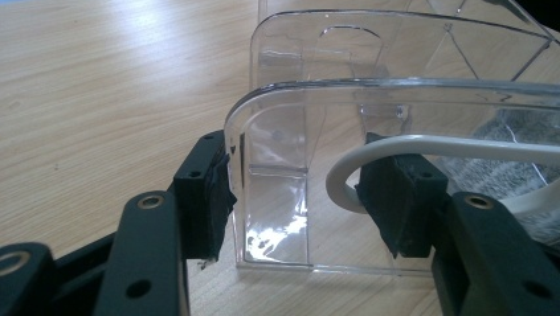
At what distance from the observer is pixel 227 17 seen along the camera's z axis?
364 mm

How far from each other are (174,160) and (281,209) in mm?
93

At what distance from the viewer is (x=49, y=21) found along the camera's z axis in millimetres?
329

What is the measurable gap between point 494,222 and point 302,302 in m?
0.133

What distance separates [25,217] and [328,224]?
8.03 inches

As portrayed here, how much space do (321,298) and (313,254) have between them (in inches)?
1.05

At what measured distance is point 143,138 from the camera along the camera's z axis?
0.237 m

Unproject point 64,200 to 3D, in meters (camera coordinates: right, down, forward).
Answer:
(-0.150, 0.029, 0.198)

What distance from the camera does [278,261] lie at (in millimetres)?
185

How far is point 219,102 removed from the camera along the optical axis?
0.269 metres

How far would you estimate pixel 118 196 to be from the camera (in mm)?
204

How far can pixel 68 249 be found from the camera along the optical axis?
17.9 cm

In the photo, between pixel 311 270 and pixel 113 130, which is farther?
pixel 113 130

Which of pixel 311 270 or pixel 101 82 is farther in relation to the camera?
pixel 101 82

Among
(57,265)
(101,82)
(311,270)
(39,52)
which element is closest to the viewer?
(57,265)

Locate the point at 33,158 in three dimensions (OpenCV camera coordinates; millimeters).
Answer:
(-188, 0, 217)

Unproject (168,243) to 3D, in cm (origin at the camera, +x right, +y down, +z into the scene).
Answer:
(-2.4, 1.8, 6.1)

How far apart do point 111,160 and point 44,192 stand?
0.047m

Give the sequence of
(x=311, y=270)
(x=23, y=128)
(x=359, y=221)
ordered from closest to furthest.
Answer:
(x=311, y=270) → (x=359, y=221) → (x=23, y=128)

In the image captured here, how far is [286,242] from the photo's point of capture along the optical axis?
193mm

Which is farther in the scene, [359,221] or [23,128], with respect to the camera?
[23,128]

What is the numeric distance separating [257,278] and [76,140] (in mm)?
182

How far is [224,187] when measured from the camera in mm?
93
